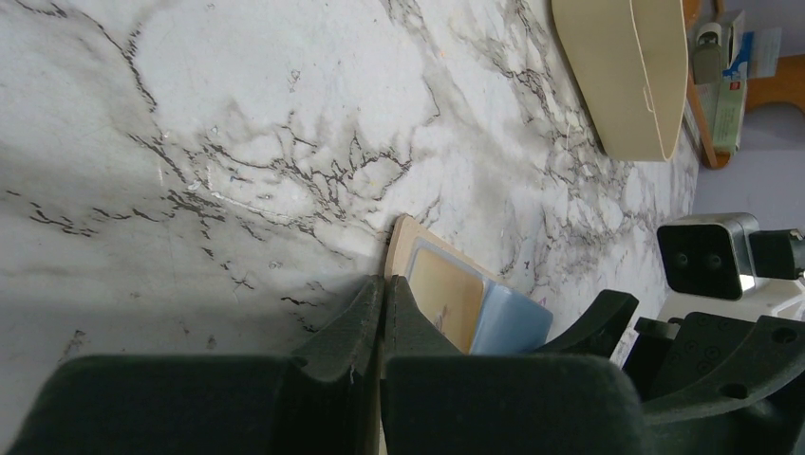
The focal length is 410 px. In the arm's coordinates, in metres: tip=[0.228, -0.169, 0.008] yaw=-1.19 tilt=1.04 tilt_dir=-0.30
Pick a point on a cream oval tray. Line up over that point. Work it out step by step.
Cream oval tray: at (622, 35)
Spot straight below the gripper: (375, 281)
Error right in the picture ≈ 0.145 m
Error up in the picture ≈ 0.113 m
Picture right, in the arm's axes = (cos(yaw), sin(yaw)) = (cos(-1.19), sin(-1.19)) = (0.372, -0.928)
Picture up, in the arm's axes = (-sin(yaw), cos(yaw)) = (0.928, 0.372)
Move = error right × picture right + error up × picture up = 0.145 × (0.372, -0.928) + 0.113 × (0.928, 0.372) = (0.159, -0.093) m
Goal = tip + move = (0.228, -0.169) + (0.159, -0.093) = (0.387, -0.262) m
Length of the move = √(0.159² + (-0.093)²) = 0.184 m
Lined up before the move (within 0.02 m)? 0.184 ≥ 0.02, so no
